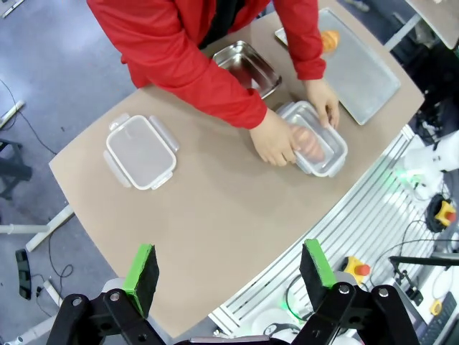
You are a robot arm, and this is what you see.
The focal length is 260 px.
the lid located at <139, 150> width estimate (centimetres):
13.3
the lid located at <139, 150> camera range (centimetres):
64.8
